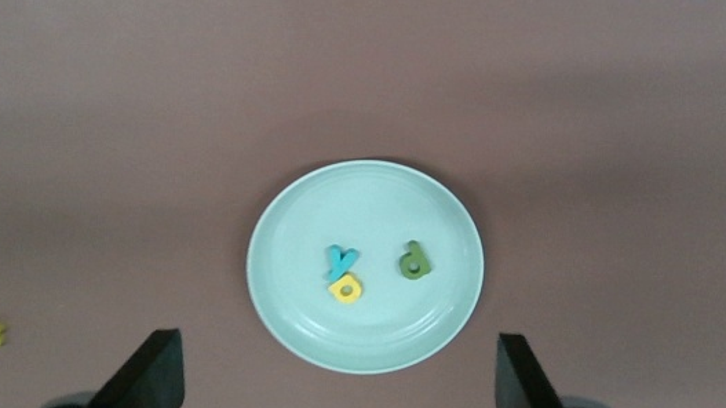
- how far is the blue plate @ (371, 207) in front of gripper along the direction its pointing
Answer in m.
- 0.290 meters.
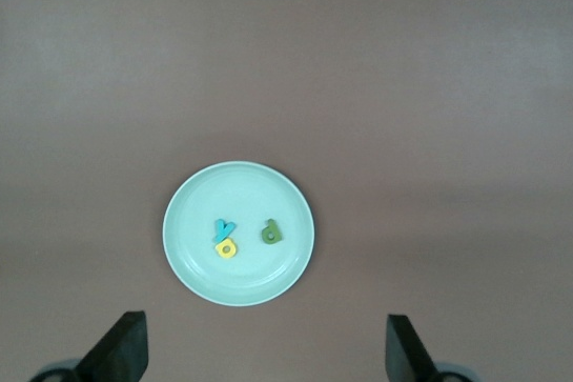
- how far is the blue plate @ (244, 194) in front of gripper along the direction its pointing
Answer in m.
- 0.385 meters.
